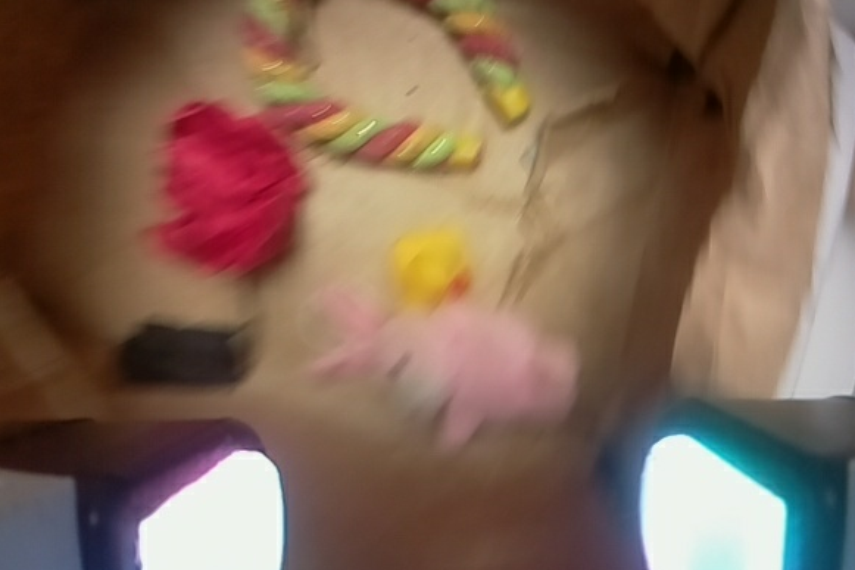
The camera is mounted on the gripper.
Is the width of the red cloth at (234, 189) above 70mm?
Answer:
nope
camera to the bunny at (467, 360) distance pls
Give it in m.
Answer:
0.172m
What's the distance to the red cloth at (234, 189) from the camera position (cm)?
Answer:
15.1cm
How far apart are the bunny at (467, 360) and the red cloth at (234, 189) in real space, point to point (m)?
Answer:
0.096m
